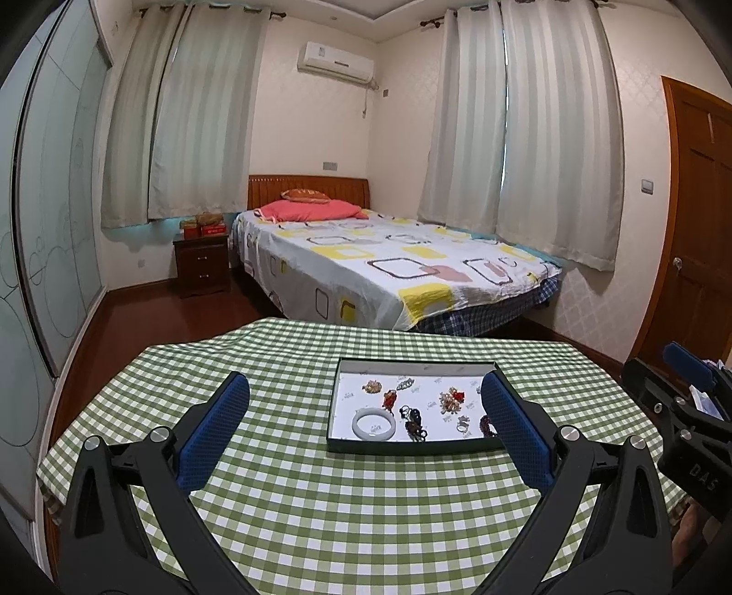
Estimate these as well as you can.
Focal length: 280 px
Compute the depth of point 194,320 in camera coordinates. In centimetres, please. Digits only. 166.2
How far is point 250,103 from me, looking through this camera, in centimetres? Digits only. 190.5
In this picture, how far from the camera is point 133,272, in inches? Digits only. 73.4
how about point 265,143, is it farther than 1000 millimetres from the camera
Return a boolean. True
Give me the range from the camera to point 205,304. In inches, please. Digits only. 74.4
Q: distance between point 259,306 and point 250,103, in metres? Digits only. 1.786
